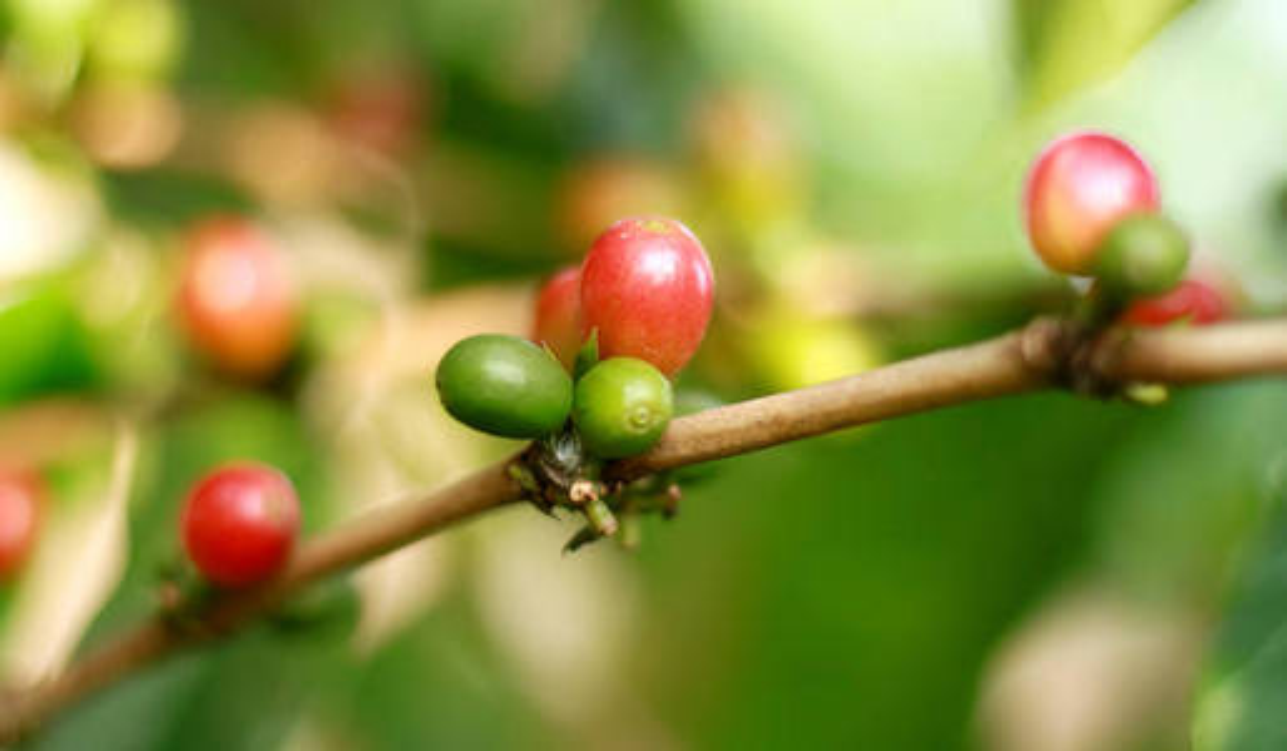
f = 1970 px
the green coffee cherry seen at 504,386 width estimate (centimetres): 1
max dimension of the cluster of coffee berries seen at 592,374 (centimetres): 3
